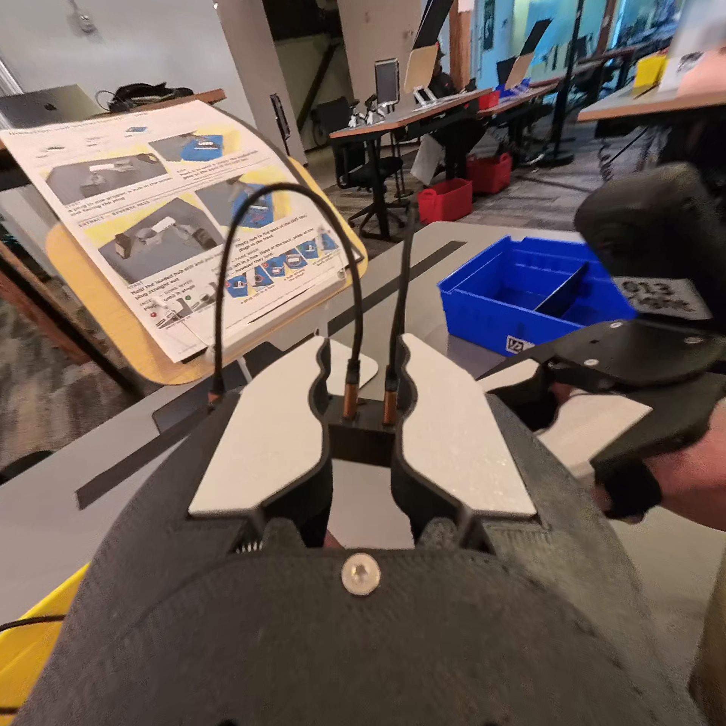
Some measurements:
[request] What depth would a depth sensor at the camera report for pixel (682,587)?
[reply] 25.2 cm
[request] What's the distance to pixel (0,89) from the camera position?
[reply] 263.9 cm
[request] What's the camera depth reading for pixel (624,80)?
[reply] 436.4 cm
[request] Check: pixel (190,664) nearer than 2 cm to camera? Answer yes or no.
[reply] no
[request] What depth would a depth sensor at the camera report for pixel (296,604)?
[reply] 4.6 cm
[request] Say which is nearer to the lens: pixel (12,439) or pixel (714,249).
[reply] pixel (714,249)
